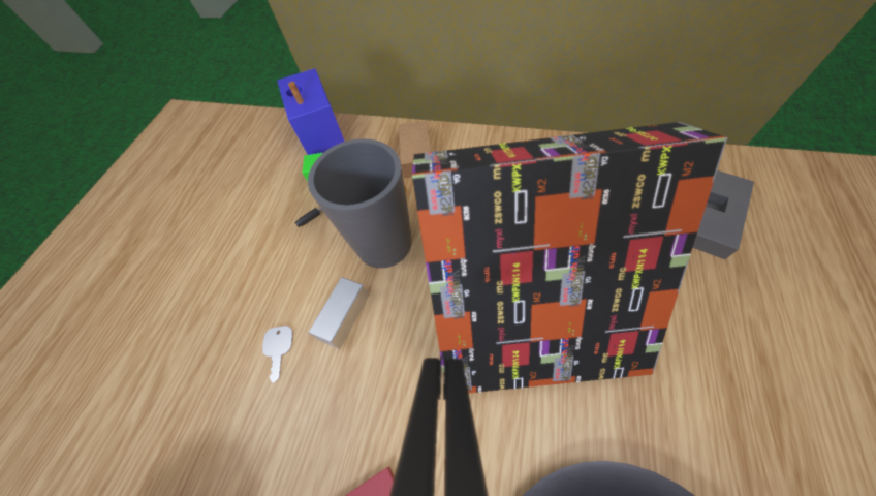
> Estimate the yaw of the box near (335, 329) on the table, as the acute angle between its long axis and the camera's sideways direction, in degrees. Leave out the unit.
68
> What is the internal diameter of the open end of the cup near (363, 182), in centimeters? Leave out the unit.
6.2
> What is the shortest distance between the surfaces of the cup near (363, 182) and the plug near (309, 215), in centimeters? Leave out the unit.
5.2
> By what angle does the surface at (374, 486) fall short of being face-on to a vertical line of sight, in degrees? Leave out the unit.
0
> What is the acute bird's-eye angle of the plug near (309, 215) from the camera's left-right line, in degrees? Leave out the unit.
40
